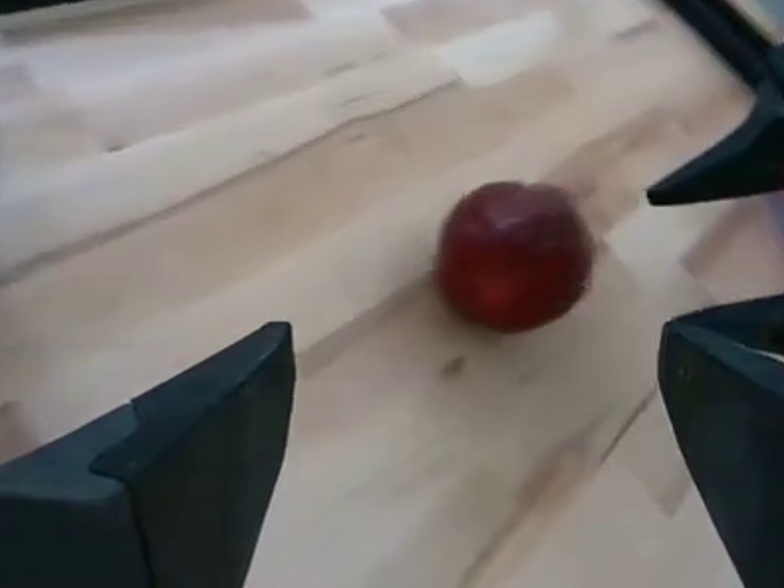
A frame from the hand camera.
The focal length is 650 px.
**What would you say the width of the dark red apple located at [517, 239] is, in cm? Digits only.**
7.3

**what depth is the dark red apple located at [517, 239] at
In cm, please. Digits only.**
28.8

